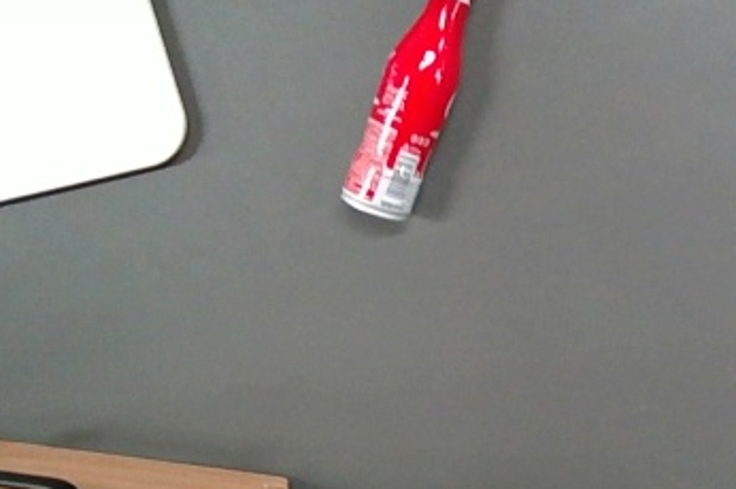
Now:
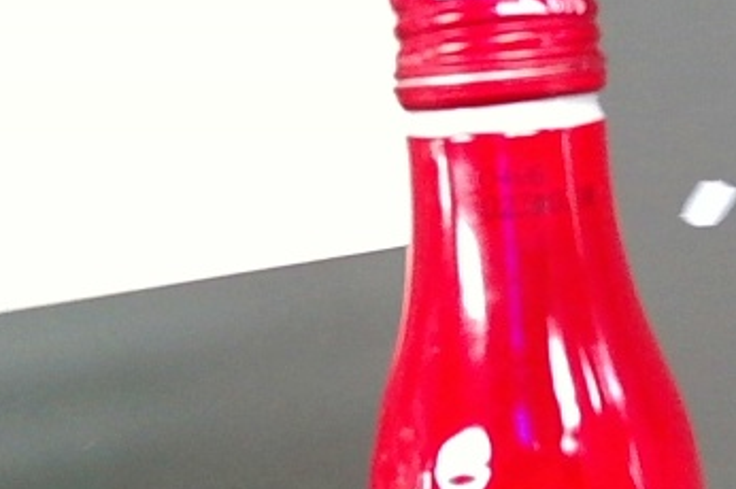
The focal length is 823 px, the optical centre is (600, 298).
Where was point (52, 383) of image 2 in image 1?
out of view
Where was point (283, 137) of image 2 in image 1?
[36, 87]
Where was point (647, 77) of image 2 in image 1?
[331, 17]
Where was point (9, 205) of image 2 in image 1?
out of view
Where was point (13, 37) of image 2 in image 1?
out of view
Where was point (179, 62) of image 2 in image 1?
out of view
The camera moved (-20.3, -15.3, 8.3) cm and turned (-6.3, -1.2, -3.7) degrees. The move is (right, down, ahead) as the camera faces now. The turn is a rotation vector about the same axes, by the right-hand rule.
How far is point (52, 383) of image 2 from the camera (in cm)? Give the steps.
Match in image 1: out of view, so can't triangulate
Estimated depth ≈ 58.3 cm
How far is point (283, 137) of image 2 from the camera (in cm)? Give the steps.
Match in image 1: (36, 87)
Lens distortion: too large to triangulate
Estimated depth ≈ 52.8 cm
